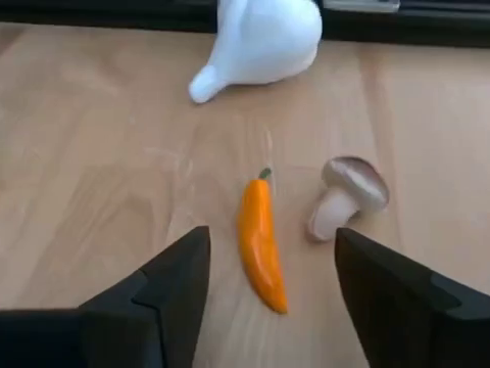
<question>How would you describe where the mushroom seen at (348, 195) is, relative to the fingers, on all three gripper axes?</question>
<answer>Estimate: 0.031 meters right, 0.006 meters up and 0.027 meters forward.</answer>
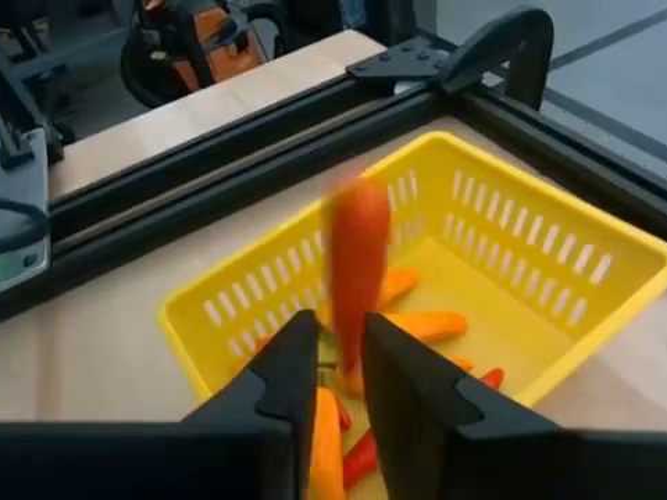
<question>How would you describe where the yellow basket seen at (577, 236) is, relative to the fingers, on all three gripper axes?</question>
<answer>Estimate: 0.095 meters right, 0.001 meters up and 0.067 meters forward.</answer>
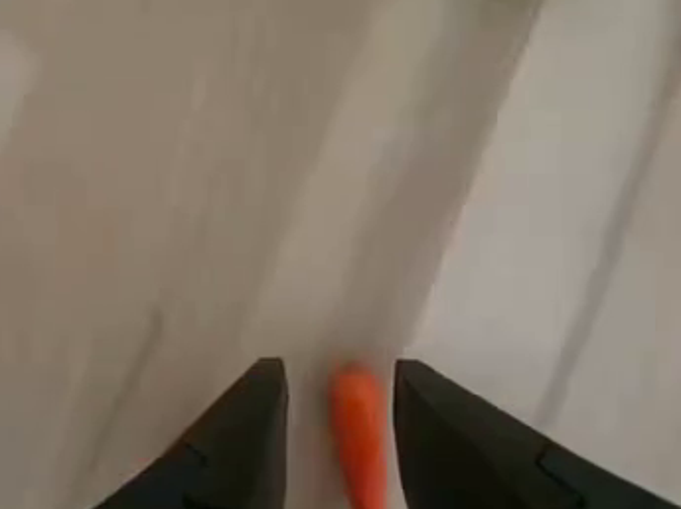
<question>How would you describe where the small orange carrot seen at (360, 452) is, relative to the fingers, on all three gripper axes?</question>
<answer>Estimate: 0.012 meters right, 0.052 meters down and 0.054 meters forward.</answer>
